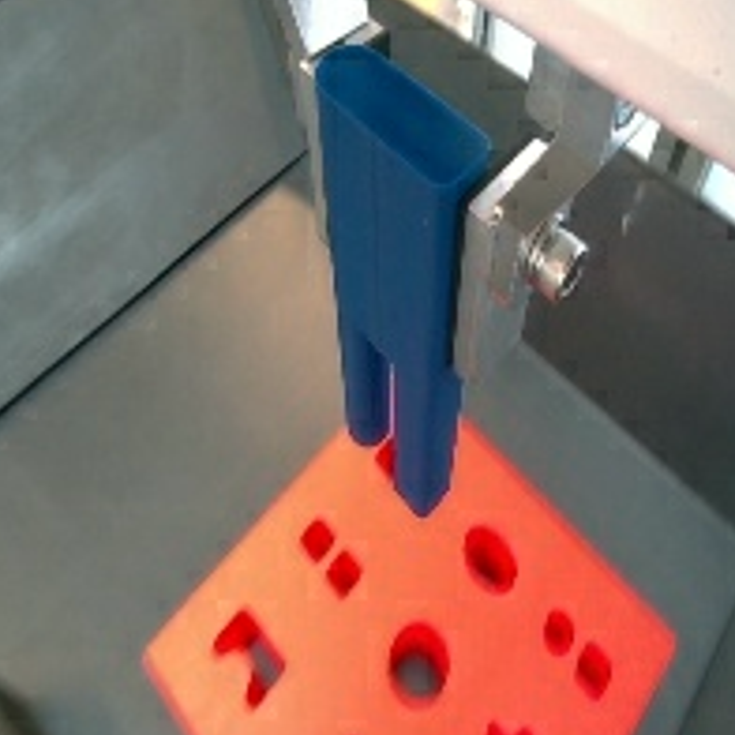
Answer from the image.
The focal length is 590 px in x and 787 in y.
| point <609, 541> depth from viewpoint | 43 centimeters. |
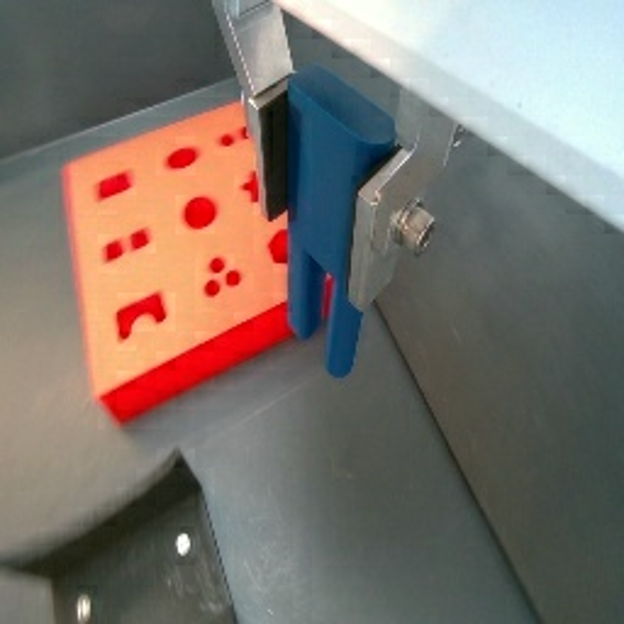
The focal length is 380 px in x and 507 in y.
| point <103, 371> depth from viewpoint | 31 centimeters. |
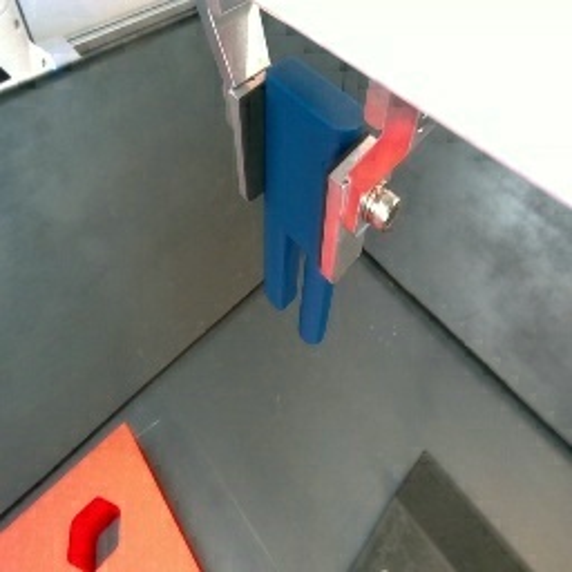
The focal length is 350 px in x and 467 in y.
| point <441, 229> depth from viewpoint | 38 centimeters. |
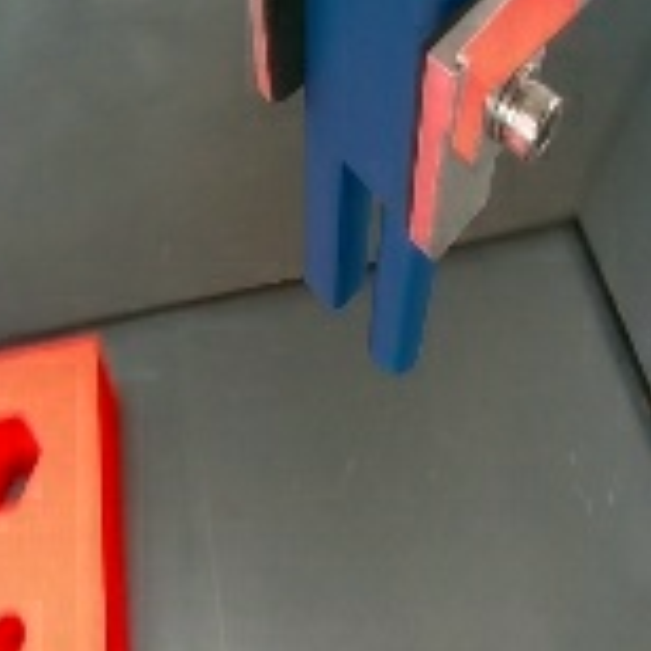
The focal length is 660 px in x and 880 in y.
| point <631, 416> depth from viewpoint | 37 centimeters. |
